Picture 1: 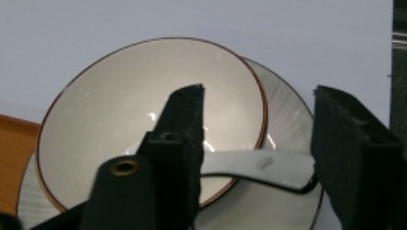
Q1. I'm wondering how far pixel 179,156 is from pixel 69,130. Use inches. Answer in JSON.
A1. {"value_in": 5.1}

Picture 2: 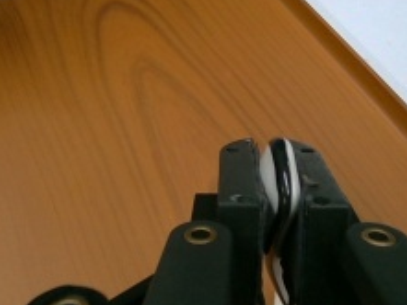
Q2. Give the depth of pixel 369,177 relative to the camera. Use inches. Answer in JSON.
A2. {"value_in": 8.3}

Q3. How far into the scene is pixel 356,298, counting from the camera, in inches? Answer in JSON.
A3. {"value_in": 2.7}

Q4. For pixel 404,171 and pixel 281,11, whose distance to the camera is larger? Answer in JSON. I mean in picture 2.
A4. {"value": "pixel 281,11"}

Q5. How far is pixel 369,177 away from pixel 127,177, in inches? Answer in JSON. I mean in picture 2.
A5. {"value_in": 5.2}

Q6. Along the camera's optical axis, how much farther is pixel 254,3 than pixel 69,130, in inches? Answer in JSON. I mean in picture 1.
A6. {"value_in": 5.2}

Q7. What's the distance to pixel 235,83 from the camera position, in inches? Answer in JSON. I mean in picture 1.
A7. {"value_in": 7.4}

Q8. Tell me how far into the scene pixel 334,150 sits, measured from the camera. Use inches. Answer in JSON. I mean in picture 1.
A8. {"value_in": 3.3}

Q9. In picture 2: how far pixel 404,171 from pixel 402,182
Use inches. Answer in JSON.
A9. {"value_in": 0.3}

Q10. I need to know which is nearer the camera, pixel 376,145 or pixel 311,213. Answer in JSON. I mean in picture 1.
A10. {"value": "pixel 376,145"}

